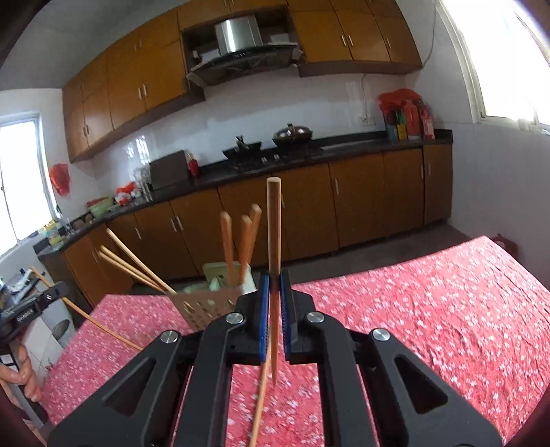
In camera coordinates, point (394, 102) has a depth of 1.45 m.
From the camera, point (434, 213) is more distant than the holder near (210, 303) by 1.18 m.
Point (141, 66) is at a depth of 1.15 m.
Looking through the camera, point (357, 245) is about 1.64 m away.
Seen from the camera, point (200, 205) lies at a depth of 1.42 m.
